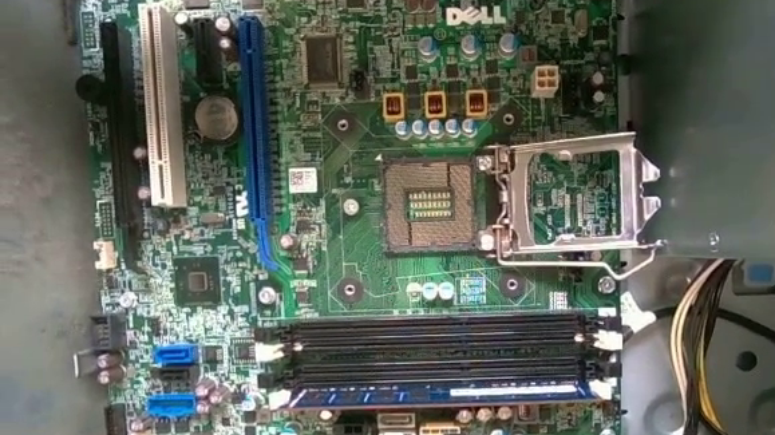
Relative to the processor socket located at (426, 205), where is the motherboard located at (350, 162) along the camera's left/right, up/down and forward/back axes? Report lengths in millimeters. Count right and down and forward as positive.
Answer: -35, -20, 0
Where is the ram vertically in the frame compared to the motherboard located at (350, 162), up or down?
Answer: down
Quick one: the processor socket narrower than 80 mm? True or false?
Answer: True.
